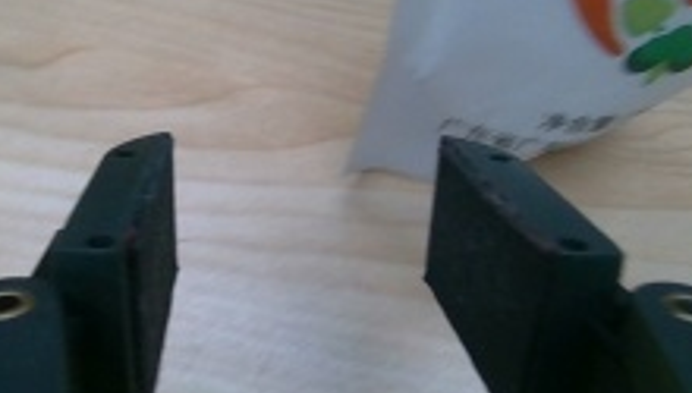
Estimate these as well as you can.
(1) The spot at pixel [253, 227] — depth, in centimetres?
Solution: Roughly 16 cm.
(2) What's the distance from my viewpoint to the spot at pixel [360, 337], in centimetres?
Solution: Roughly 15 cm.
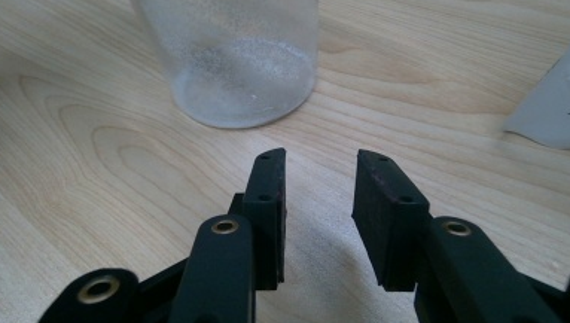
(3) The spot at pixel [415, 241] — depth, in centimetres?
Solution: Roughly 7 cm.
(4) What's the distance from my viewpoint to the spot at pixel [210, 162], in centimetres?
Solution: Roughly 15 cm.
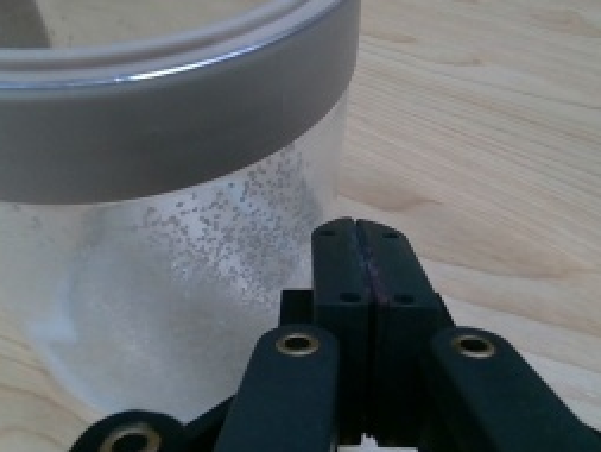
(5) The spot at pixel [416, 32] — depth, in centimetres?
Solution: Roughly 25 cm.
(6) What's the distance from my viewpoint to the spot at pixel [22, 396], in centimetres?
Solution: Roughly 13 cm.
